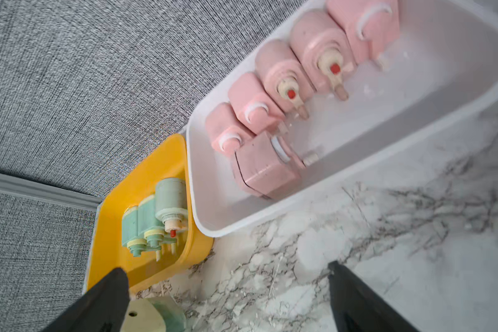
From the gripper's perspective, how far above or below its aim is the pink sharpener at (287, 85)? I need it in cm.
Up by 5.1cm
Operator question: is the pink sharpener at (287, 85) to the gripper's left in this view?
No
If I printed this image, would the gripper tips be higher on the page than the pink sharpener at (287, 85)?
No
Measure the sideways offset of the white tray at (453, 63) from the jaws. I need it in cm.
Right by 24.4cm
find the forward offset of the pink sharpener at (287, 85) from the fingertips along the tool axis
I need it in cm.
22.7cm
